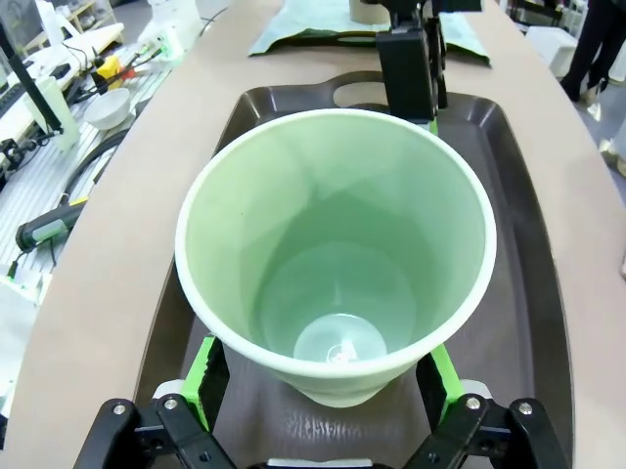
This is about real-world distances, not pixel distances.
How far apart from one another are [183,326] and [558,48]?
2654 millimetres

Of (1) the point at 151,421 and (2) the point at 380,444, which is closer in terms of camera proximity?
(1) the point at 151,421

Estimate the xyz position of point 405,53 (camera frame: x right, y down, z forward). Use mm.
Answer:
(49, -105, 174)

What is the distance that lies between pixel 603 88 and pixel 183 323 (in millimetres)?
2667

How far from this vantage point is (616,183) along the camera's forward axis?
1.421 m

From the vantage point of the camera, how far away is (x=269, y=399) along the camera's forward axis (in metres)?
0.214

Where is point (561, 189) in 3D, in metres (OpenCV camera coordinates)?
(0.242, -0.053, 0.290)

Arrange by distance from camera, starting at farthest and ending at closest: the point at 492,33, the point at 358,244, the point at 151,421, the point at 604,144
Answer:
the point at 604,144
the point at 492,33
the point at 358,244
the point at 151,421

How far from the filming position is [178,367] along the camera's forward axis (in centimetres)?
22.6

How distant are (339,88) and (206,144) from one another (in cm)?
15.7

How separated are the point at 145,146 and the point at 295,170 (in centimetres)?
31.9

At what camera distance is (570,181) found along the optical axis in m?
0.294

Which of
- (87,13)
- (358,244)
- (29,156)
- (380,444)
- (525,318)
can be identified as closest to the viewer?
(358,244)

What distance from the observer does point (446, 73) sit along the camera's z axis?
0.408 meters

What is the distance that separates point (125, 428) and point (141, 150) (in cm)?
36.1

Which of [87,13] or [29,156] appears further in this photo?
[87,13]

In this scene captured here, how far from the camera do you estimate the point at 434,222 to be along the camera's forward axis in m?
0.123

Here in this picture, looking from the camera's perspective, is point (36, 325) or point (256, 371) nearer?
point (256, 371)

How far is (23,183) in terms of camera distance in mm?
597

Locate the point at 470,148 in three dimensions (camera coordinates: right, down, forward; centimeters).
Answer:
(15.3, -9.4, 32.2)

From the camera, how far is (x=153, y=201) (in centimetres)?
32.0

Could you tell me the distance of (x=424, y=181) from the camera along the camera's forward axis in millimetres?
119

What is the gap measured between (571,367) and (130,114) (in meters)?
0.816
